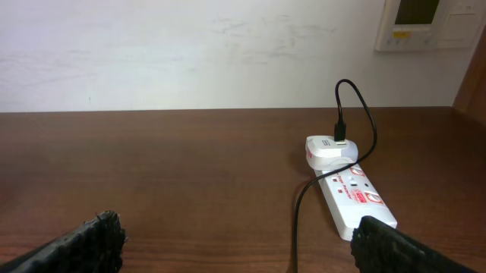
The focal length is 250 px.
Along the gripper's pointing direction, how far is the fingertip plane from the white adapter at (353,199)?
0.174 m
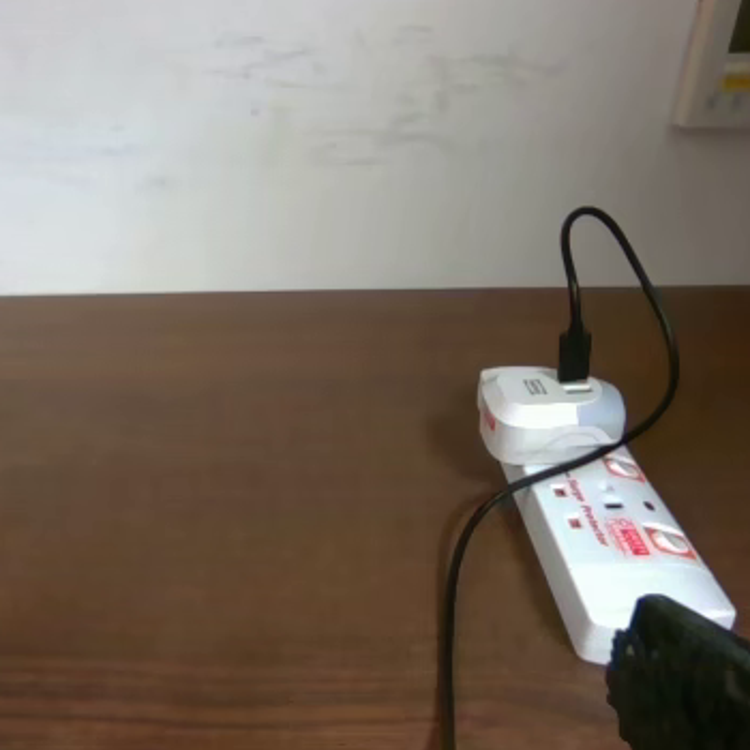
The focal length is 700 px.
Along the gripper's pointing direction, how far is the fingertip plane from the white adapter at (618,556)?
0.171 m
